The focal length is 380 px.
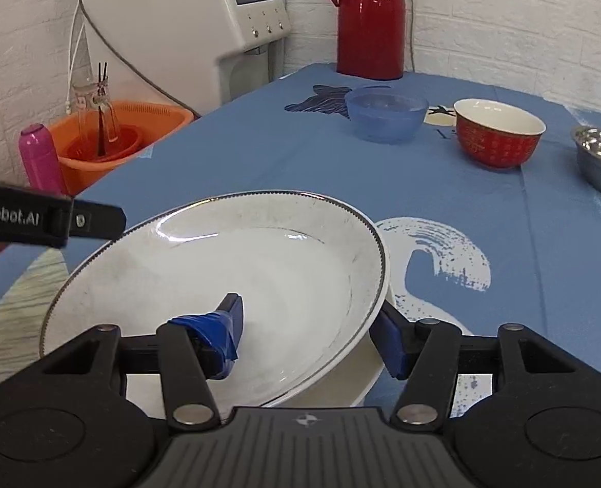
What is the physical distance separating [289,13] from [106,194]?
2.191 feet

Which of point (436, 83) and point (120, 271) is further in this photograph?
point (436, 83)

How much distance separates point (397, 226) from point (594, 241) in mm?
192

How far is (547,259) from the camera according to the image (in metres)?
0.260

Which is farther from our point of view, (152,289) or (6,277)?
(6,277)

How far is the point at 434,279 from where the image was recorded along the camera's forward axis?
252 mm

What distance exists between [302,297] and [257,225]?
0.052 meters

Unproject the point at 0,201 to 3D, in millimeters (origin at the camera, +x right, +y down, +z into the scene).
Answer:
(-102, -12, 100)

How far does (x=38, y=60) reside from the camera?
70.3cm

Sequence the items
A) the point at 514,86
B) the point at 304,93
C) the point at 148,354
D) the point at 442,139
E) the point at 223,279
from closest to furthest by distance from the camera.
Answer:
the point at 148,354 → the point at 223,279 → the point at 442,139 → the point at 304,93 → the point at 514,86

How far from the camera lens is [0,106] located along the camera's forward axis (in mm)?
651

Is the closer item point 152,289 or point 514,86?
point 152,289

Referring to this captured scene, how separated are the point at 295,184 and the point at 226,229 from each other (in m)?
0.166

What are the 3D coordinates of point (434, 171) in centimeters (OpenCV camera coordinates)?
(13.8, -7.3, 37.3)

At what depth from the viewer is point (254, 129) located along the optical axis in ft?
1.533

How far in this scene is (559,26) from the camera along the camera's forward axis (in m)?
0.554

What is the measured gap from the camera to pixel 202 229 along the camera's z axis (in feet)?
0.655

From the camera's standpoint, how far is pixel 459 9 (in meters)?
0.630

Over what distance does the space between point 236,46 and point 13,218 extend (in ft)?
2.074

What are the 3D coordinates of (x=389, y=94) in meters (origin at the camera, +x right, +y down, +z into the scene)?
(0.118, -0.195, 0.466)

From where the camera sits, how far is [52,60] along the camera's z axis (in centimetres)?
74.3

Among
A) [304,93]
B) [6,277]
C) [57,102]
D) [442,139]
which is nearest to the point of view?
[6,277]

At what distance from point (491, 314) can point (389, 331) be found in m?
0.154
